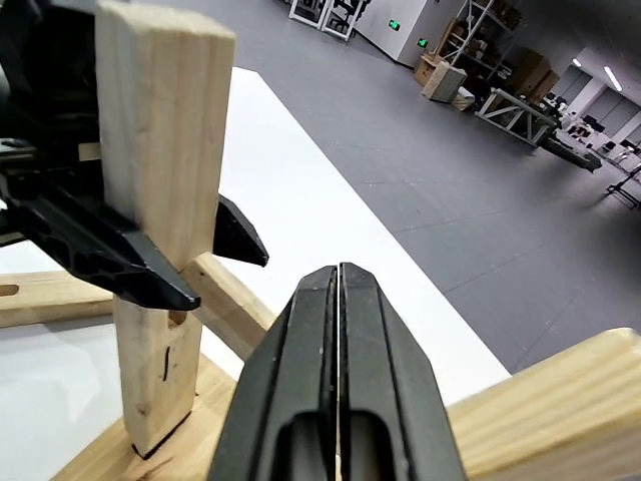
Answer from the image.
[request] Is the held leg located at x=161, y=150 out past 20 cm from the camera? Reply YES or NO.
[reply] NO
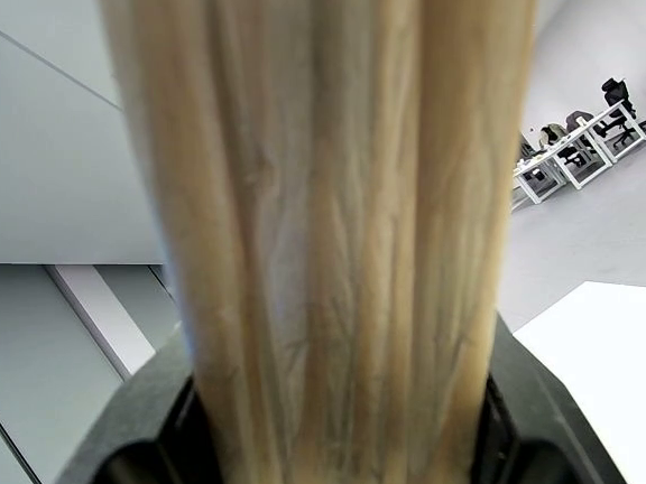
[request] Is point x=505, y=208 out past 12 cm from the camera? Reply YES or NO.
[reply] NO
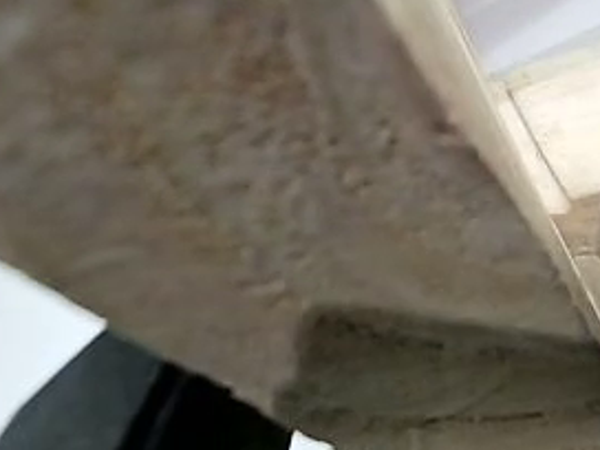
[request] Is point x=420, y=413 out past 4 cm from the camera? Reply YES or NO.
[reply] YES
